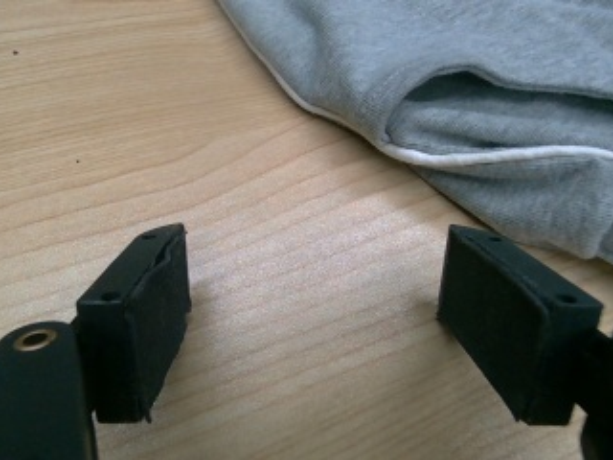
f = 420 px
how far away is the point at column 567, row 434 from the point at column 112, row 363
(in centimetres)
9.7 cm
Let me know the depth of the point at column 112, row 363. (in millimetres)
64 mm
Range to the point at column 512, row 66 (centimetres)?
13.0 cm
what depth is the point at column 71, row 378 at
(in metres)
0.054 m
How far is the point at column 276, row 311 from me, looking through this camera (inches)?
4.2 in
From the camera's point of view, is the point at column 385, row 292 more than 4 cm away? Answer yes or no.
yes
